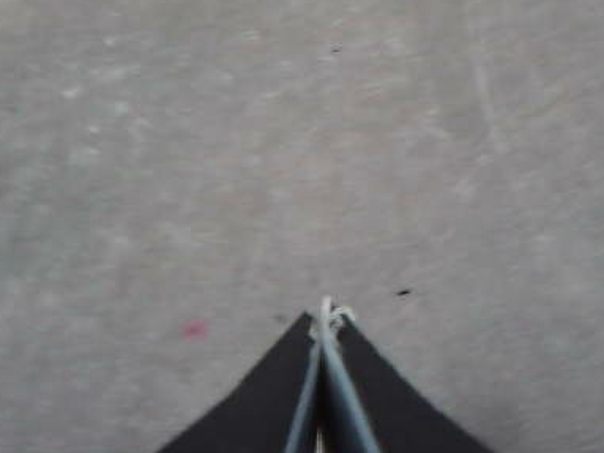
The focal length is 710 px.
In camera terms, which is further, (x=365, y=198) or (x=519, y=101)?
(x=519, y=101)

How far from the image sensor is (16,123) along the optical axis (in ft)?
1.558

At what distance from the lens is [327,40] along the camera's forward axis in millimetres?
502

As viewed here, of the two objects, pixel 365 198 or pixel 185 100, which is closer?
pixel 365 198

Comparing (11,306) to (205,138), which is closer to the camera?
(11,306)

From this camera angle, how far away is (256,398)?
0.311 ft

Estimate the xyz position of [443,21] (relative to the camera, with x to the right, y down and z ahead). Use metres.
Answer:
(0.100, -0.145, 0.494)

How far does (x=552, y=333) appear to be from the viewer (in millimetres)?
268

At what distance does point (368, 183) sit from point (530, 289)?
106 mm

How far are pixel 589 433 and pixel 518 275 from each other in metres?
0.076

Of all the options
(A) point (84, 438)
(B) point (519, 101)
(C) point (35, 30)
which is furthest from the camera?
(C) point (35, 30)

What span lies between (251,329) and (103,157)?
181mm

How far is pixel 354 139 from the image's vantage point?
0.395m

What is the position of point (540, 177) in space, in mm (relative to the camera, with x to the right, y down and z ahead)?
(115, -24, 340)

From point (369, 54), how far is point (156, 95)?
14.6cm

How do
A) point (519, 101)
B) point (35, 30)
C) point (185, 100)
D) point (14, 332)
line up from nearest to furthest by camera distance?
point (14, 332) → point (519, 101) → point (185, 100) → point (35, 30)

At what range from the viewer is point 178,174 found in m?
0.396

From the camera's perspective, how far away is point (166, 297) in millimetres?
320

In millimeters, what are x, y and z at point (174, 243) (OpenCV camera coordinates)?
(-62, 8, 349)

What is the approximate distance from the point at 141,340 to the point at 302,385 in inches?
8.49

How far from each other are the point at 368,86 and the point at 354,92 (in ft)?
0.034

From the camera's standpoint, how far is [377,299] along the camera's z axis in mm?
297

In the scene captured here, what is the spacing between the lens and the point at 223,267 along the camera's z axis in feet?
1.079
